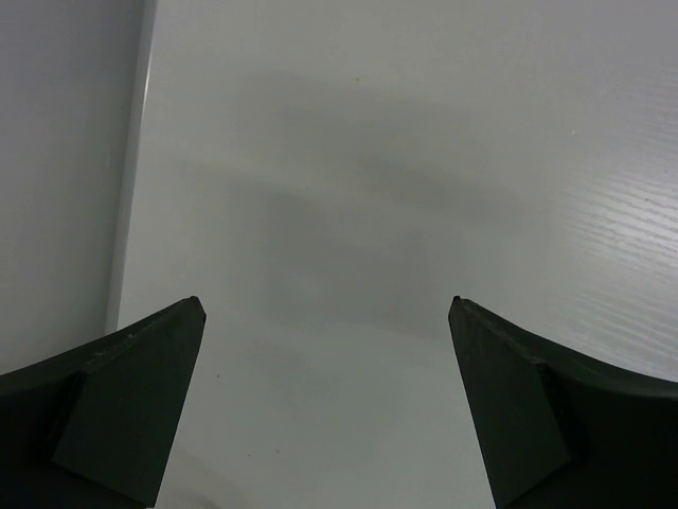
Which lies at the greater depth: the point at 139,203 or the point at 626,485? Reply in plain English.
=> I think the point at 139,203.
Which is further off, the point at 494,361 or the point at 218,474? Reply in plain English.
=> That's the point at 218,474.
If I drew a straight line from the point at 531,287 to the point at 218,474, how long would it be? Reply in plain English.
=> It's about 27.3cm.
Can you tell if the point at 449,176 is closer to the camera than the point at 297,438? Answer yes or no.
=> Yes
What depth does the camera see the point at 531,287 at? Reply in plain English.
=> Estimated at 21.4cm.
